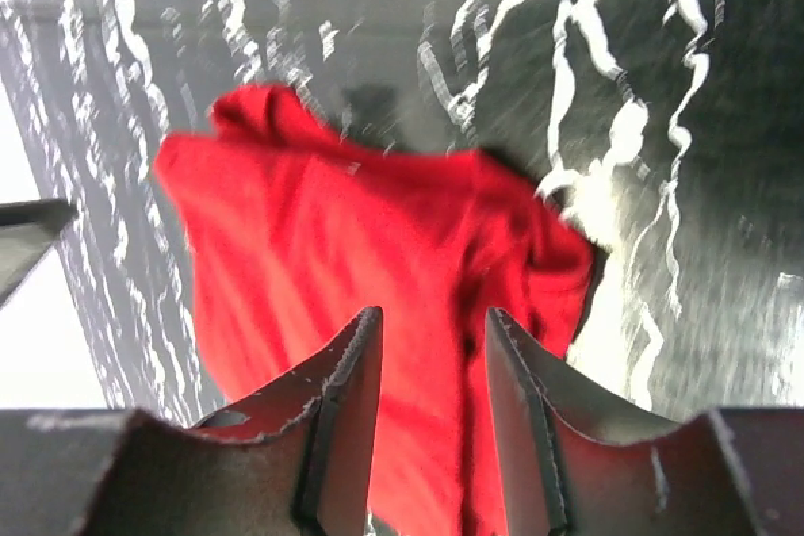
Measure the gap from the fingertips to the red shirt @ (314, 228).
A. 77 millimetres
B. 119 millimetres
B

